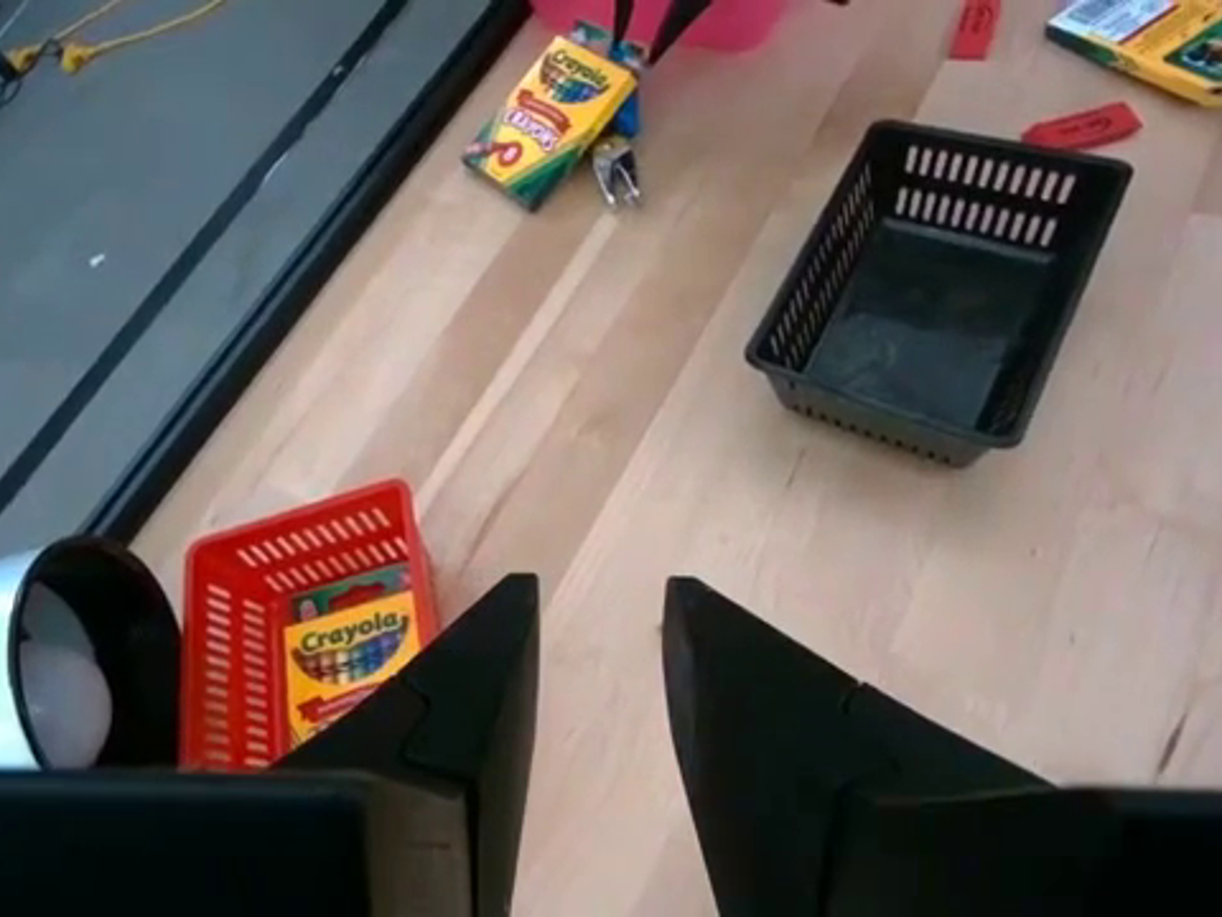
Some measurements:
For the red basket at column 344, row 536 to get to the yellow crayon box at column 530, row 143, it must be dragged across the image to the right.
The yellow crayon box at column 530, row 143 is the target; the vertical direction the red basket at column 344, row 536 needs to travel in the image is up.
